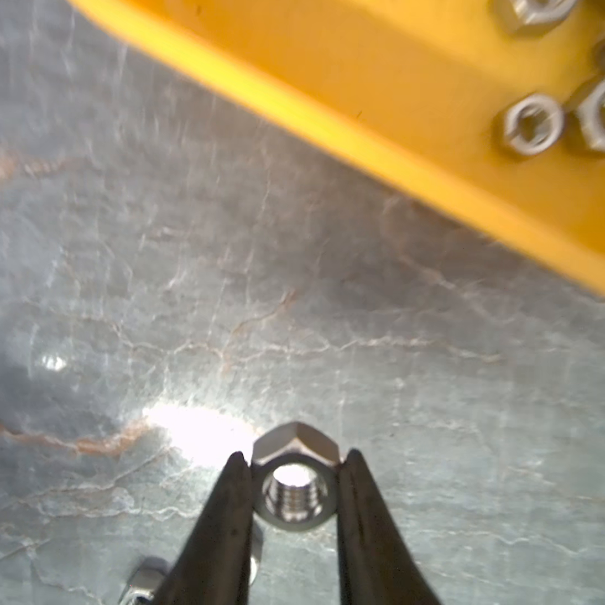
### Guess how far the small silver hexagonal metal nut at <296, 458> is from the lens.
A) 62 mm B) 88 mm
B

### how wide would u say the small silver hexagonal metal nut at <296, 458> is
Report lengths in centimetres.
2.1 cm

